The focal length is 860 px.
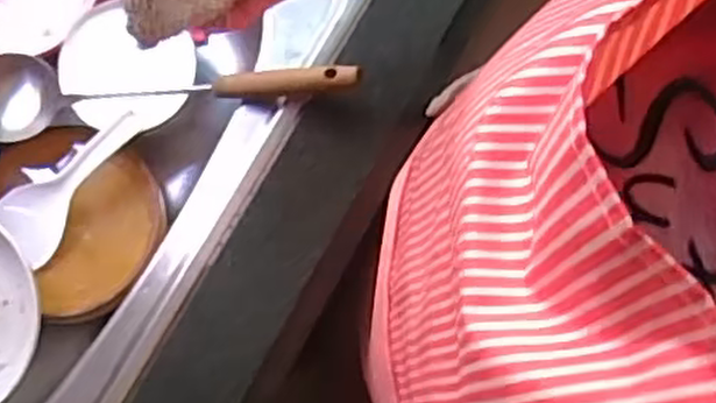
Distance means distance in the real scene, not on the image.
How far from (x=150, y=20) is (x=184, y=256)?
0.20m

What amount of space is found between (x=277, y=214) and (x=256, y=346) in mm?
86

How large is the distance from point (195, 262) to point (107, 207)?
0.471ft

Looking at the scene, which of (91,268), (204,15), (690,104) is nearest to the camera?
(690,104)

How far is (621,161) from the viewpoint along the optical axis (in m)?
0.26

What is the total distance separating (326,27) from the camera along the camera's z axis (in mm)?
606

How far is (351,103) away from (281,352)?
178 millimetres

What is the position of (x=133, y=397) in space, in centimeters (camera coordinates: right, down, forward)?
(-13.8, 12.1, 52.1)

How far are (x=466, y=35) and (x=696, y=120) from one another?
1.277 ft

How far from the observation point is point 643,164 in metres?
0.25

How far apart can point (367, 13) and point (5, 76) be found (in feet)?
0.94

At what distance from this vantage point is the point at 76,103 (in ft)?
2.10

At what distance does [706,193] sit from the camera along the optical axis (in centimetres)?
23.1

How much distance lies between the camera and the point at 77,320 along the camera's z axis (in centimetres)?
63.4

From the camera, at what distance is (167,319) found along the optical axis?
0.54 metres

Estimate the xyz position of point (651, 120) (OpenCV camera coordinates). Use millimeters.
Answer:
(81, -23, 245)

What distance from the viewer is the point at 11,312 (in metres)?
0.61

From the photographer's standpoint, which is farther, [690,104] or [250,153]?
[250,153]

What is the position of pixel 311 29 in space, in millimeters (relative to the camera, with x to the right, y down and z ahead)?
(-33, -121, 605)

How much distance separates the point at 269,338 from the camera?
0.54m

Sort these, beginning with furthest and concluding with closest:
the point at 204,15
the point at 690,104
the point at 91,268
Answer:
the point at 91,268 > the point at 204,15 > the point at 690,104

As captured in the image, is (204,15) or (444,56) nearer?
(204,15)

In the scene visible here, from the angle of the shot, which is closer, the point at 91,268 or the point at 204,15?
the point at 204,15
